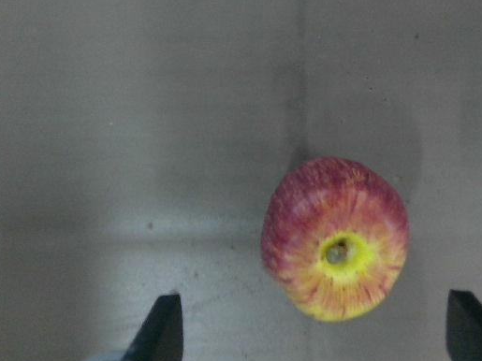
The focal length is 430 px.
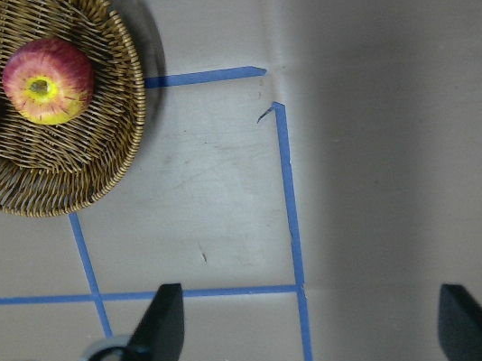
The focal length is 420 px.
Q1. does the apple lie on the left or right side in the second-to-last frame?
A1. right

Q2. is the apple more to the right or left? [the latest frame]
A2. left

